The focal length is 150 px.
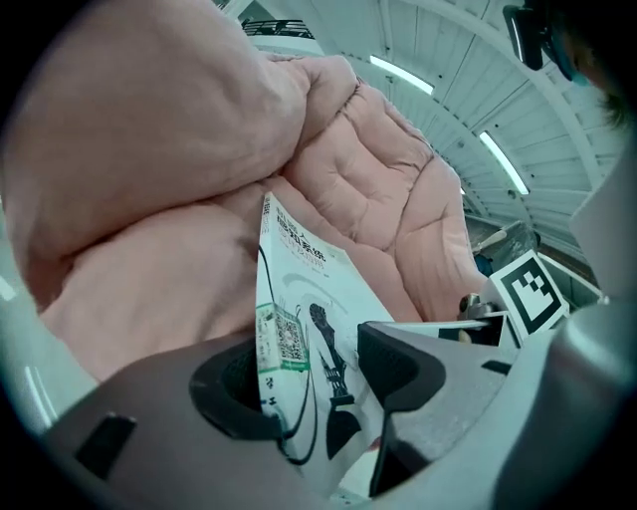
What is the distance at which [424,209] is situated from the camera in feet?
1.302

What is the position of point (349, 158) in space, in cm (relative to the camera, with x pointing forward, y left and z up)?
(37.9, -8.5, 26.8)

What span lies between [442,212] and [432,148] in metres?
0.303

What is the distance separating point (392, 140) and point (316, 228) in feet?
1.337

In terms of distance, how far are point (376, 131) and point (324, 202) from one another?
1.001 feet

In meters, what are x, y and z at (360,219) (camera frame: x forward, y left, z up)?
(0.391, -0.110, 0.092)

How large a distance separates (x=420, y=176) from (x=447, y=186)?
101mm

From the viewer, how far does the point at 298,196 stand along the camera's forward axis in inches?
10.91

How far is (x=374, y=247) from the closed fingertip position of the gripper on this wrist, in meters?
0.326

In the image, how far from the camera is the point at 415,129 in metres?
0.386

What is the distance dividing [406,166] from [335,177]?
27.2cm

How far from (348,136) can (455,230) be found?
38.7cm

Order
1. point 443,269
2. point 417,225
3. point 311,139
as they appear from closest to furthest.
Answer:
point 443,269
point 311,139
point 417,225

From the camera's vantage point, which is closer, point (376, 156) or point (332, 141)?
point (332, 141)

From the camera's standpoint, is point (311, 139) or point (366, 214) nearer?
point (311, 139)

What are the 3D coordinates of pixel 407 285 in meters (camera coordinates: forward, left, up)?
(0.305, -0.196, -0.071)

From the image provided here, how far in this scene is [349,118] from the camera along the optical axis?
13.80 inches

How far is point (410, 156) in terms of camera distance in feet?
1.346

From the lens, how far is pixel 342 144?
1.179 feet

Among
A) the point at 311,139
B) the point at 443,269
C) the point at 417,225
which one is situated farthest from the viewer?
the point at 417,225

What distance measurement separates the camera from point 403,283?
0.316 metres

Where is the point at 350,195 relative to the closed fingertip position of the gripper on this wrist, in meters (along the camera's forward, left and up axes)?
(0.277, -0.076, 0.210)

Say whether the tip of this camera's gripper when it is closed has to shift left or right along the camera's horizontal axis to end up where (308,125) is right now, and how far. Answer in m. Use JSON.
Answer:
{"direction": "left", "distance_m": 0.035}

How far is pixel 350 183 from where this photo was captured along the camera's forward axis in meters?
0.400

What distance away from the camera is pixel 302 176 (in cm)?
31.5

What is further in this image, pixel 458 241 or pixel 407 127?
pixel 407 127
